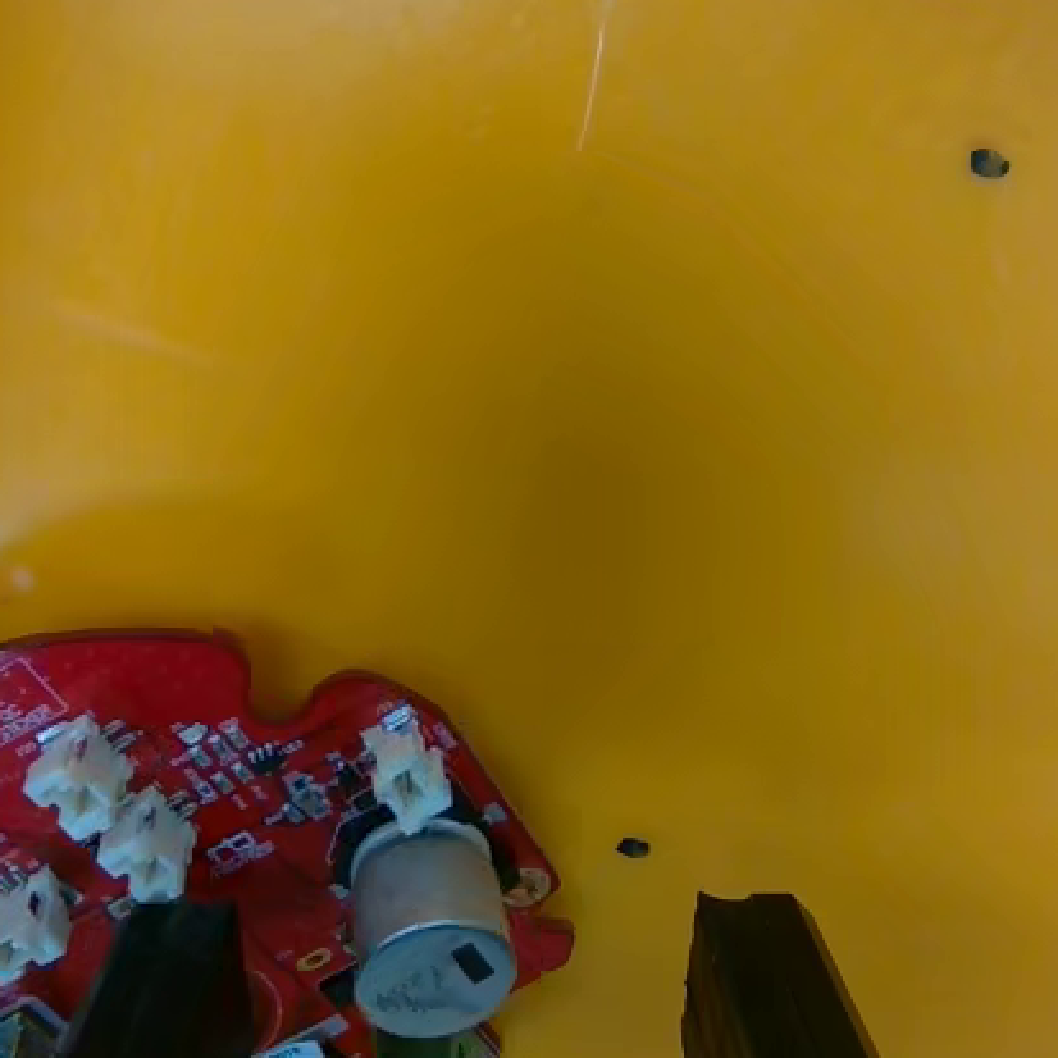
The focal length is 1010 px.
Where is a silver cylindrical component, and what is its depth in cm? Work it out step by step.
Position in the image: (429, 931)
Endpoints: (354, 932), (505, 925)
Span in the image = sqrt((505 - 354)^2 + (932 - 925)^2) = 151 px
Physical span ≈ 1.5 cm
Distance = focal length * physical span / span in the image = 1010 * 1.5 / 151 = 10.0 cm
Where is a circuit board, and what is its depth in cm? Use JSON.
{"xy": [283, 828], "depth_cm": 10.5}
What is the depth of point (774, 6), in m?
0.092
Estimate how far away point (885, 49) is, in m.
0.093
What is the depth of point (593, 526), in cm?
10.8
